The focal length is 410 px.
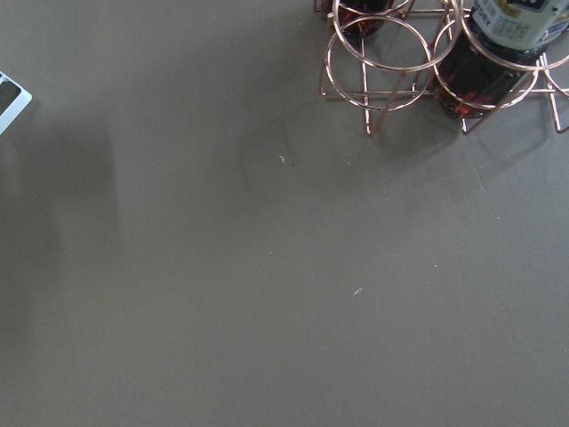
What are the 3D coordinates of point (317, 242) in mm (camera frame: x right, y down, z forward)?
(30, 24, 380)

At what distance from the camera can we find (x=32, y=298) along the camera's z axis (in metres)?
0.383

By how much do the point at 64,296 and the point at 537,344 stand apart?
0.434m

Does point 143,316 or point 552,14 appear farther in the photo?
point 143,316

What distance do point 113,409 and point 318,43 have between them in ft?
1.273

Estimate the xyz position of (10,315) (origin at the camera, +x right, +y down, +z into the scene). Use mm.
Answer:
(-256, 93, 383)

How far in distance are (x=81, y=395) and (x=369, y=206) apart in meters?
0.316

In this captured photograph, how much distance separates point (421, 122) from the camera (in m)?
0.383

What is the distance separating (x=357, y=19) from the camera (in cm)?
36.5

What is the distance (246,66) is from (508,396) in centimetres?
38.5

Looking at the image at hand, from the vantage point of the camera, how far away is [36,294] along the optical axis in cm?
38.3

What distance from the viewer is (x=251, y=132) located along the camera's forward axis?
38.6 centimetres

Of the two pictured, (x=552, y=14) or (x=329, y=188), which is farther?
(x=329, y=188)

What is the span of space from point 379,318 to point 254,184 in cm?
16.7

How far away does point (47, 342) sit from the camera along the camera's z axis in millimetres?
381

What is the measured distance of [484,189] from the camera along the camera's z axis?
378 millimetres

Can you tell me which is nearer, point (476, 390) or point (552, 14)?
point (552, 14)

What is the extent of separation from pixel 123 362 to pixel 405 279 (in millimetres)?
269

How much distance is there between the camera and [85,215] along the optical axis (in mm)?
386

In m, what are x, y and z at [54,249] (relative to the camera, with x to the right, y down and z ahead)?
(-0.215, 0.031, 0.385)

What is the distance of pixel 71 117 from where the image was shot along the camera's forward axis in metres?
0.389
